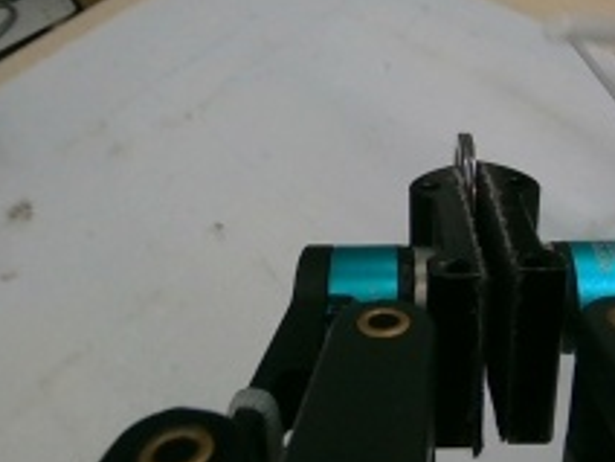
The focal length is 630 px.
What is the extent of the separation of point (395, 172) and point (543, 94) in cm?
10.2

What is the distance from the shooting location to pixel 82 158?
0.471 meters

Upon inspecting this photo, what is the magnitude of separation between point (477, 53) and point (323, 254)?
0.349 meters

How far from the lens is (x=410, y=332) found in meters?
0.069

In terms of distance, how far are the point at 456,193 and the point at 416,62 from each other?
33.0 centimetres

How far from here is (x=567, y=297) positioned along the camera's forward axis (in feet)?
0.258

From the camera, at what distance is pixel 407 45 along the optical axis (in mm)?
431

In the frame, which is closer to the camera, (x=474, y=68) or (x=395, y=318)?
(x=395, y=318)

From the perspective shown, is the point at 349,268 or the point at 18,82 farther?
the point at 18,82

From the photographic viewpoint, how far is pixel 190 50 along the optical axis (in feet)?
1.701

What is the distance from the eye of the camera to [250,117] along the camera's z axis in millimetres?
437

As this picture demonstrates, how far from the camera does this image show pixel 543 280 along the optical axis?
0.252 ft

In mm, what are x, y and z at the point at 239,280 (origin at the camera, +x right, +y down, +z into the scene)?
(-35, 26, 352)

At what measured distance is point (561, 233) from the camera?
0.984 ft

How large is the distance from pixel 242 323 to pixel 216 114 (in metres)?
0.178

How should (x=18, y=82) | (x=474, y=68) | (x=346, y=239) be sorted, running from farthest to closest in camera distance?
1. (x=18, y=82)
2. (x=474, y=68)
3. (x=346, y=239)

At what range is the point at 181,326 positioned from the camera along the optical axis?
345 millimetres

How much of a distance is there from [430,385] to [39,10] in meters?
2.202

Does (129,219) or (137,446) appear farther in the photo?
(129,219)

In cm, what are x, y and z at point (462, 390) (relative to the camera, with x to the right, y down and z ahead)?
(2.1, 2.1, 8.3)

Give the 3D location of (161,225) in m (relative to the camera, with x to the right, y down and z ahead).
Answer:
(-0.087, -0.004, 0.400)

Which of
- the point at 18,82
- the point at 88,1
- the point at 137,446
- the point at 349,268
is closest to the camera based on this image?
the point at 137,446

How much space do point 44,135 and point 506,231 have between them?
481 mm
